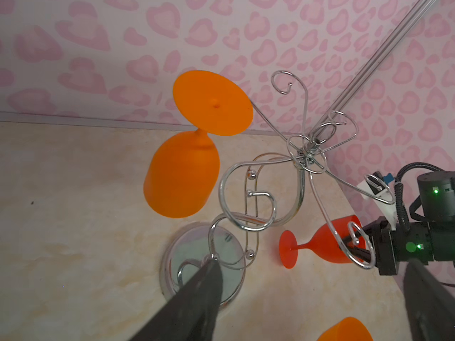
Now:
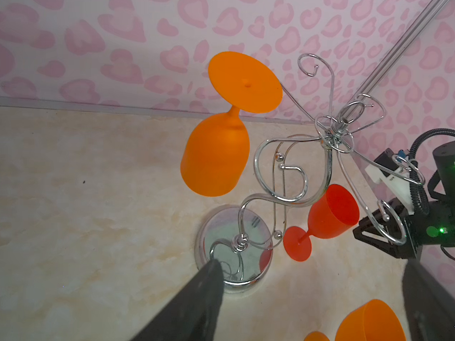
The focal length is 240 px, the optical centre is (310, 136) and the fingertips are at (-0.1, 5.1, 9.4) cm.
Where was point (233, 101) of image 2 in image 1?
[199, 124]
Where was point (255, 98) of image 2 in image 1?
[223, 120]
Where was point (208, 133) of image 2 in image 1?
[173, 154]
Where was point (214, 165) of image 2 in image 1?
[180, 187]
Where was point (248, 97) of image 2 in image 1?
[216, 119]
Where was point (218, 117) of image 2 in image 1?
[185, 136]
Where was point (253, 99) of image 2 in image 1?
[221, 122]
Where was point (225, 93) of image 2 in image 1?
[190, 115]
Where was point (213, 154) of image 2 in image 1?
[179, 175]
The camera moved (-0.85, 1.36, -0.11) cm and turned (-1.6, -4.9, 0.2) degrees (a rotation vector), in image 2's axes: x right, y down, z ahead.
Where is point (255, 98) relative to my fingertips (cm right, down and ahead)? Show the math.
Same point in image 1: (223, 120)
Lens distortion: small, but non-square pixels can throw off triangulation
Depth ≈ 23.5 cm
Right of the camera ≈ -5.5 cm
Down from the camera ≈ -3.5 cm
Offset = (right, down, depth) - fingertips = (-5.5, -3.5, 23.5) - (-0.1, 5.1, 9.4) = (-5.4, -8.6, 14.1) cm
Between the fingers? no
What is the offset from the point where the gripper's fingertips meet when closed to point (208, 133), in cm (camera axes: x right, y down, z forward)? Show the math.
Same point in image 1: (173, 154)
Lens distortion: small, but non-square pixels can throw off triangulation
Depth ≈ 27.9 cm
Right of the camera = (x - centre x) · depth / focal length = (208 - 310) · 27.9 / 240 = -11.9 cm
Down from the camera = (y - centre y) · depth / focal length = (133 - 136) · 27.9 / 240 = -0.3 cm
Offset = (right, down, depth) - fingertips = (-11.9, -0.3, 27.9) - (-0.1, 5.1, 9.4) = (-11.8, -5.4, 18.5) cm
Between the fingers? no
